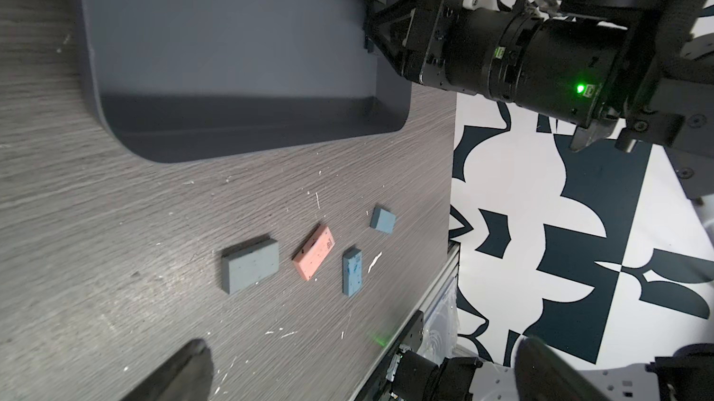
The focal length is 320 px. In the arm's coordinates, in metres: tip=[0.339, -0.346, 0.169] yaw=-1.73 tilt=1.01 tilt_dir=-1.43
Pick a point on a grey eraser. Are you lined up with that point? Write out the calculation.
Grey eraser: at (252, 263)
Going straight down, the gripper lands at: (132, 242)
Error right in the image ≈ 0.071 m
Error up in the image ≈ -0.039 m
Image right, in the arm's axes = (cos(yaw), sin(yaw)) = (cos(-1.73), sin(-1.73)) = (-0.159, -0.987)
Image up, in the arm's axes = (-sin(yaw), cos(yaw)) = (0.987, -0.159)
Move = error right × image right + error up × image up = 0.071 × (-0.159, -0.987) + (-0.039) × (0.987, -0.159) = (-0.050, -0.064) m
Goal = tip + move = (0.339, -0.346) + (-0.050, -0.064) = (0.289, -0.410) m
Distance to move = √((-0.050)² + (-0.064)²) = 0.081 m
Lined up (within 0.02 m)? 0.081 ≥ 0.02, so no
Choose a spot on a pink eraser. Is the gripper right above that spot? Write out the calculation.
Pink eraser: at (309, 257)
Going straight down, the gripper lands at: (132, 242)
Error right in the image ≈ 0.134 m
Error up in the image ≈ -0.059 m
Image right, in the arm's axes = (cos(yaw), sin(yaw)) = (cos(-1.73), sin(-1.73)) = (-0.159, -0.987)
Image up, in the arm's axes = (-sin(yaw), cos(yaw)) = (0.987, -0.159)
Move = error right × image right + error up × image up = 0.134 × (-0.159, -0.987) + (-0.059) × (0.987, -0.159) = (-0.080, -0.123) m
Goal = tip + move = (0.339, -0.346) + (-0.080, -0.123) = (0.259, -0.469) m
Distance to move = √((-0.080)² + (-0.123)²) = 0.147 m
Lined up (within 0.02 m)? 0.147 ≥ 0.02, so no
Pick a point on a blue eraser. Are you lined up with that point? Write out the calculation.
Blue eraser: at (354, 255)
Going straight down, the gripper lands at: (132, 242)
Error right in the image ≈ 0.207 m
Error up in the image ≈ -0.086 m
Image right, in the arm's axes = (cos(yaw), sin(yaw)) = (cos(-1.73), sin(-1.73)) = (-0.159, -0.987)
Image up, in the arm's axes = (-sin(yaw), cos(yaw)) = (0.987, -0.159)
Move = error right × image right + error up × image up = 0.207 × (-0.159, -0.987) + (-0.086) × (0.987, -0.159) = (-0.118, -0.191) m
Goal = tip + move = (0.339, -0.346) + (-0.118, -0.191) = (0.221, -0.537) m
Distance to move = √((-0.118)² + (-0.191)²) = 0.225 m
Lined up (within 0.02 m)? 0.225 ≥ 0.02, so no
